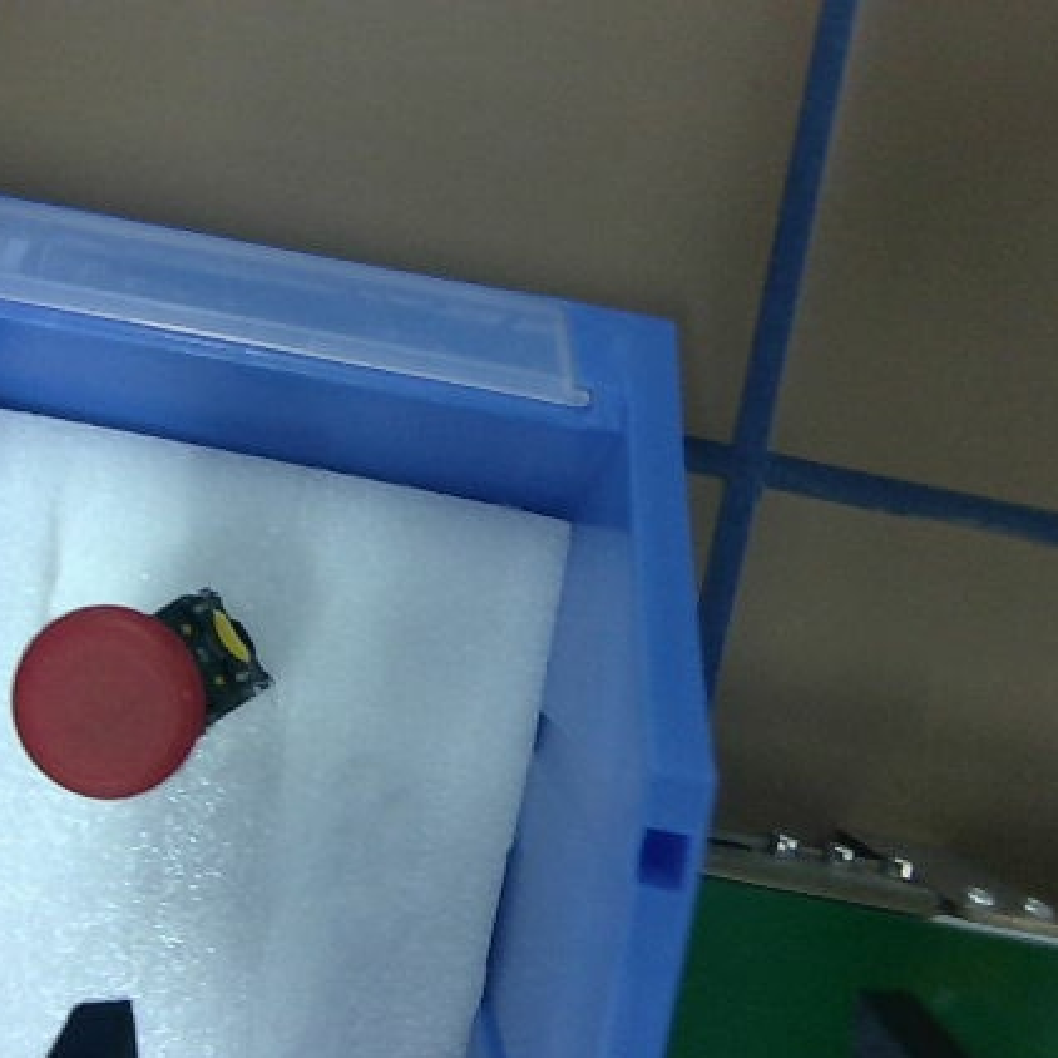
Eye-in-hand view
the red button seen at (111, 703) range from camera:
0.228 m
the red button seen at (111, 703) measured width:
0.038 m
